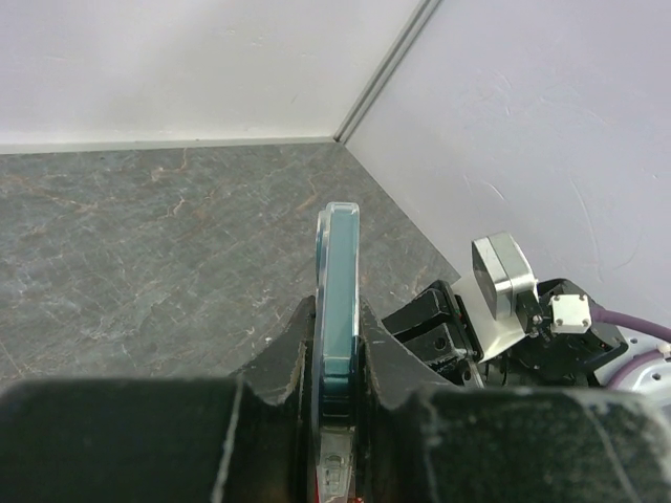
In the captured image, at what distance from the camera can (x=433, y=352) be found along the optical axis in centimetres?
25.8

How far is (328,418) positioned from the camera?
0.098 m

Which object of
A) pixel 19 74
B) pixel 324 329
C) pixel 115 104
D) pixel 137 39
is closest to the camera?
pixel 324 329

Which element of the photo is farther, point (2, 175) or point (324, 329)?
point (2, 175)

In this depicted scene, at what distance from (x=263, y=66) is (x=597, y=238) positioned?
26.26 inches

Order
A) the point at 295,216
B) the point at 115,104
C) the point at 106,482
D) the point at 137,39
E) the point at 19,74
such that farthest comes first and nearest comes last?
the point at 295,216 → the point at 115,104 → the point at 137,39 → the point at 19,74 → the point at 106,482

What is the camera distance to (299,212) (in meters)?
0.715

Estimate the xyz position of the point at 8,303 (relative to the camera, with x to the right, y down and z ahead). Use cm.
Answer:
(-31.4, 4.8, 38.4)

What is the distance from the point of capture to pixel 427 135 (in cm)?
89.6

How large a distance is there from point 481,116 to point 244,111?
0.462 meters

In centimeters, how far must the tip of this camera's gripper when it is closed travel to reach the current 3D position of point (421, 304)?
14.2

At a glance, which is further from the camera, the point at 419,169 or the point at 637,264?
the point at 419,169

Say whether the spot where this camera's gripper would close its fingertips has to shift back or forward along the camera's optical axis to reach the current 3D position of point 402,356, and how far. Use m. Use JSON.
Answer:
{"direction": "back", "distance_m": 0.057}

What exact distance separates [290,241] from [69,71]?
1.182 ft

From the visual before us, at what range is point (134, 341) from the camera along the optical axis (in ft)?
1.390

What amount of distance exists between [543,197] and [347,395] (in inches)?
31.47

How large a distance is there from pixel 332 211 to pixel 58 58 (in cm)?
52.3

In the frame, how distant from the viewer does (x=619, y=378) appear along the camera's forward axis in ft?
1.100

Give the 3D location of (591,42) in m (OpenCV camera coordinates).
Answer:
(0.420, -0.354, 0.682)

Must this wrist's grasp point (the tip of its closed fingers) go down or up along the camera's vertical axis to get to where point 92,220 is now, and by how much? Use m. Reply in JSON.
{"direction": "up", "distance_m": 0.057}

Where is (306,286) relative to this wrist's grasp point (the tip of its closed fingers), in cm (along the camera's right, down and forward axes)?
(-5.0, 3.1, 45.9)

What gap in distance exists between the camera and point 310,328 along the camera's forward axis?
0.112 meters

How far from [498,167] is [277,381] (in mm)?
838

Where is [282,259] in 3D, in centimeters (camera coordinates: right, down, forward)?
(-8.8, 1.0, 61.9)

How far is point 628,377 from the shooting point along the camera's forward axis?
0.333 metres

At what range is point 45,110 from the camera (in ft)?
1.673
